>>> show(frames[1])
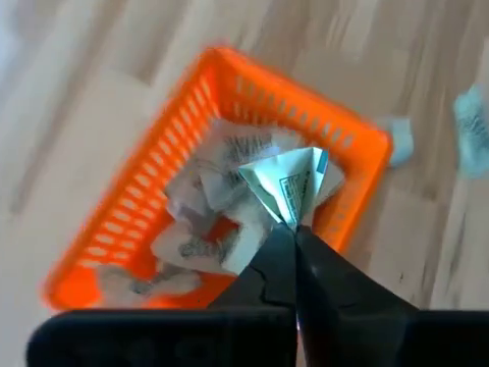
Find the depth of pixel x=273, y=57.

24.3 centimetres

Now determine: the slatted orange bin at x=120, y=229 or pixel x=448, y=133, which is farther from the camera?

pixel x=448, y=133

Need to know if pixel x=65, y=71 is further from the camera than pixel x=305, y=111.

yes

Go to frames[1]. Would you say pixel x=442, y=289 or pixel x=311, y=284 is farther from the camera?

pixel x=442, y=289

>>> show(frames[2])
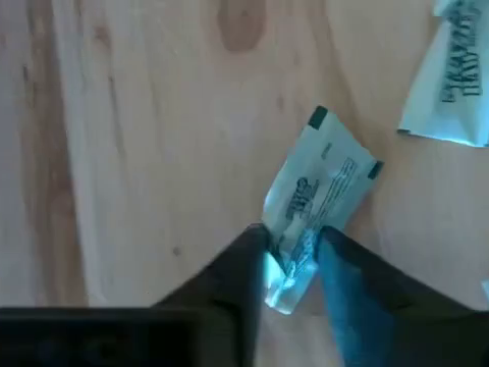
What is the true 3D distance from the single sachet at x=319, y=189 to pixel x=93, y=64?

8.9 centimetres

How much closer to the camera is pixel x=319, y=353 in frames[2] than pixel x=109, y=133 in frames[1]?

12.3 centimetres

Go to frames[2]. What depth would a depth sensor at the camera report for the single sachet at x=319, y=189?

10.2 centimetres

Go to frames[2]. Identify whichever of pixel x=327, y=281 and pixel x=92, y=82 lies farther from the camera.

pixel x=92, y=82

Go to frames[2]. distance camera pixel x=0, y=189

11.5 centimetres

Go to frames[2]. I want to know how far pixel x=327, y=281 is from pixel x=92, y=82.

10.2 centimetres

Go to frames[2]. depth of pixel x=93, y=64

11.8 centimetres

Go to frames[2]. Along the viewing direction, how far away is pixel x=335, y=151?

10.1 centimetres

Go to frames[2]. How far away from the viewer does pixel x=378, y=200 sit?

10.9 centimetres

